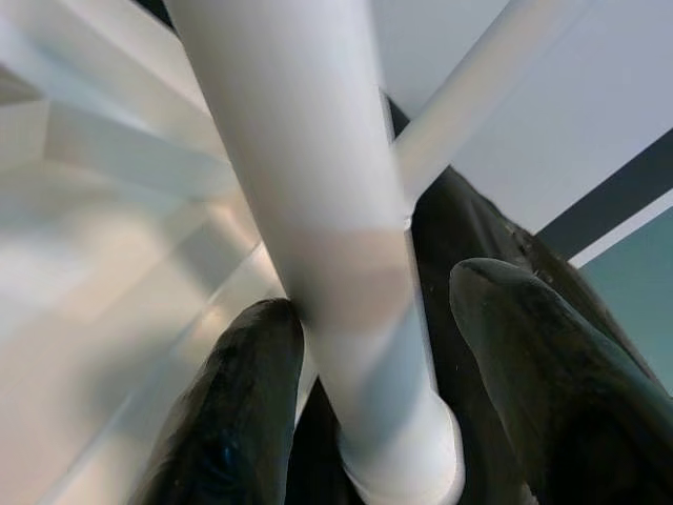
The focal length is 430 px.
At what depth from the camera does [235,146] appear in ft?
0.26

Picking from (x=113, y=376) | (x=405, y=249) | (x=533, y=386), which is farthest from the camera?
(x=113, y=376)

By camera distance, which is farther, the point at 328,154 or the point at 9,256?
the point at 9,256

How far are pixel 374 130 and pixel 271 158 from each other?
20 millimetres

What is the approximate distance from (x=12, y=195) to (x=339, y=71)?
0.587 ft

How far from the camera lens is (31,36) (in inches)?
9.14

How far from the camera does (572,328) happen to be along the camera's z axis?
0.213 ft

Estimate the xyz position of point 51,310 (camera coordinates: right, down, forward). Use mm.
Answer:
(-114, 25, 169)

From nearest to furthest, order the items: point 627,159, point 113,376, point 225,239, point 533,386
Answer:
1. point 533,386
2. point 113,376
3. point 225,239
4. point 627,159

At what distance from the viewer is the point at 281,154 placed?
75mm

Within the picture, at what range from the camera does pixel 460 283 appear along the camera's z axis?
0.299ft

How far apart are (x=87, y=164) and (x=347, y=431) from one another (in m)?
0.19

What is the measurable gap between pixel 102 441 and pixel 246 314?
10.6 centimetres

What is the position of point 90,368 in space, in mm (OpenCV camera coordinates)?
(-96, 47, 165)

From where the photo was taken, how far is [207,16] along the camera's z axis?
2.56 inches

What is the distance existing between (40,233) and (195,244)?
0.07 meters

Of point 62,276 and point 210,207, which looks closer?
point 62,276

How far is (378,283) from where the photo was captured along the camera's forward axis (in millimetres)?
90

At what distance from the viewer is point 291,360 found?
8.5 centimetres

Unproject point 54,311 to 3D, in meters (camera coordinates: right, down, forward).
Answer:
(-0.113, 0.026, 0.169)

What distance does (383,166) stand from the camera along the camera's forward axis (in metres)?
0.08

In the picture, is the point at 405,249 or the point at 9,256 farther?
the point at 9,256

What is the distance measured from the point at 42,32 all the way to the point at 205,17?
24.2 cm
